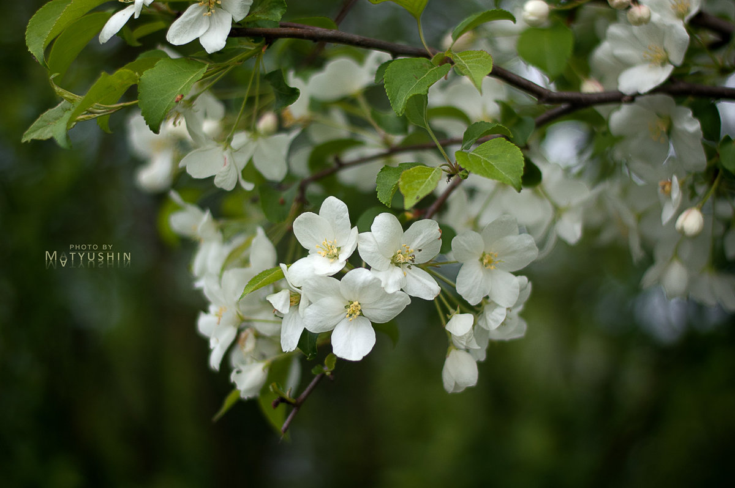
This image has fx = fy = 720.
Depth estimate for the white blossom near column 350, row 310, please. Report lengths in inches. 10.1 in.
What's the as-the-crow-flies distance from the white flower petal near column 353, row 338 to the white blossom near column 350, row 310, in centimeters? 1.0 cm.
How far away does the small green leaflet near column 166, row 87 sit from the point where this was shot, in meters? 0.258 m.
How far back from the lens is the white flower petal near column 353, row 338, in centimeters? 25.9 cm.
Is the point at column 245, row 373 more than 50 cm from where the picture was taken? No.
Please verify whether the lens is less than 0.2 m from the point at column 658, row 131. No.
